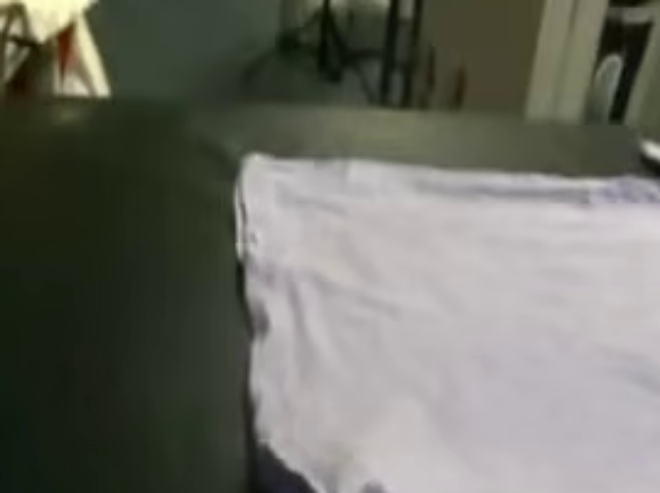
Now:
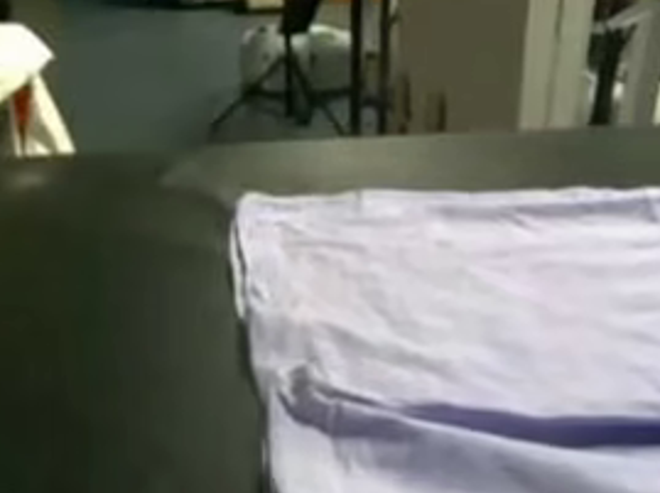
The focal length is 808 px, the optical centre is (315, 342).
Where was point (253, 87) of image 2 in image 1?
[289, 39]
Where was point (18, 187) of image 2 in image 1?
[57, 122]
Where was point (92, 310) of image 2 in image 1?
[113, 228]
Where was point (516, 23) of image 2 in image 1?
[535, 9]
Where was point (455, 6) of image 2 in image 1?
out of view
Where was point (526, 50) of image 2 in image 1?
[541, 36]
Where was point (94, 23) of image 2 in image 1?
out of view
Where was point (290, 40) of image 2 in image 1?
out of view
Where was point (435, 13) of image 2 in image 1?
out of view
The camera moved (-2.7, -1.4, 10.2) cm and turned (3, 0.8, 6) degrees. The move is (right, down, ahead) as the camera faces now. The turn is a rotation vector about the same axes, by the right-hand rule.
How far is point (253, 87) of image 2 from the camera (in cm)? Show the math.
Same point in image 1: (289, 39)
Lens distortion: small
With the camera's turn undone = (289, 39) rotated by (-3, -0.8, -6) degrees = (249, 91)
Disparity in x = 249 − 253 = -4 px, too small to triangulate
Depth ≈ 351.8 cm
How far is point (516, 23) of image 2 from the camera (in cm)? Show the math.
Same point in image 1: (535, 9)
Lens distortion: small
With the camera's turn undone = (535, 9) rotated by (-3, -0.8, -6) degrees = (486, 39)
Disparity in x = 486 − 516 = -30 px
Pixels from centre = 486 − 315 = 171 px
Depth = (focal length × move right − pixels from centre × move ahead) ÷ disparity = (808 × (-2.7) − 171 × 10.2) ÷ (-30) = (-2181.6 − 1744.2) ÷ (-30) = -3925.8 ÷ (-30) = 130.9 cm
